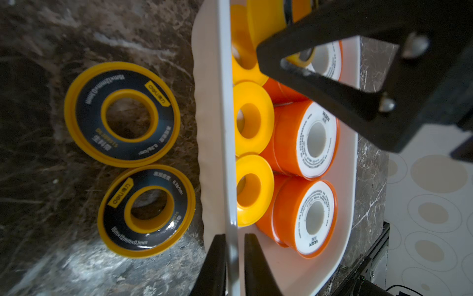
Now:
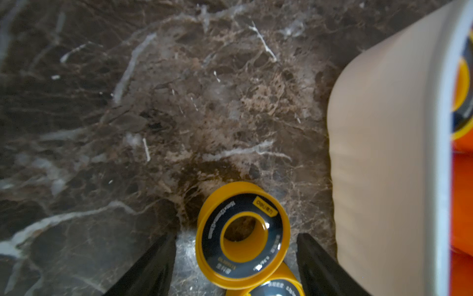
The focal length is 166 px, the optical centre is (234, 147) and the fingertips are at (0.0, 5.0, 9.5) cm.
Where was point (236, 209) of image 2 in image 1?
[126, 85]
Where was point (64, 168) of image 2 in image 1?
out of view
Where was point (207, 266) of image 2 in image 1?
[80, 135]
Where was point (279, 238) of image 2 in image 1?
[170, 129]
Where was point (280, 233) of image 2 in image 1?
[171, 125]
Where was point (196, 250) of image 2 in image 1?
[67, 113]
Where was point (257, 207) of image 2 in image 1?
[149, 91]
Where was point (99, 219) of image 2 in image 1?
out of view
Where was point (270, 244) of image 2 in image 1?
[159, 132]
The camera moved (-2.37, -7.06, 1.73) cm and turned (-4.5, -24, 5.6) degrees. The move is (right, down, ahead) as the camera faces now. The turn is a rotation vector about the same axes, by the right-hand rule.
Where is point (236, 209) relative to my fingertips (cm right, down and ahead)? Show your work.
Same point in image 1: (126, 85)
Lens distortion: small
With the camera's turn undone = (126, 85) rotated by (4.5, 24, -5.6) degrees = (201, 87)
Parallax in y = 87 - 209 = -122 px
Pixels from centre = 87 - 147 = -60 px
Depth = (focal length × move down - pixels from centre × move ahead) / parallax = (166 × (-7.06) - (-60) × 1.73) / (-122) = (-1171.96 - (-103.8)) / (-122) = -1068.16 / (-122) = 8.8 cm
Right of the camera ≈ 0.1 cm
Down from the camera ≈ 3.1 cm
From the fingertips = (right, down, depth) - fingertips = (0.1, 3.1, 8.8) - (0.0, 5.0, 9.5) = (0.1, -1.9, -0.7) cm
Is that point where the fingertips would close? no
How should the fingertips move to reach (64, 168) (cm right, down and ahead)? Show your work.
Same point in image 1: out of view, so can't triangulate
Depth by eye ≈ 8.7 cm
Right of the camera = (x - centre x) × depth / focal length = (64 - 234) × 8.7 / 166 = -8.9 cm
Down from the camera = (y - centre y) × depth / focal length = (168 - 147) × 8.7 / 166 = 1.1 cm
From the fingertips = (right, down, depth) - fingertips = (-8.9, 1.1, 8.7) - (0.0, 5.0, 9.5) = (-8.9, -3.9, -0.8) cm
Is that point where the fingertips would close? no
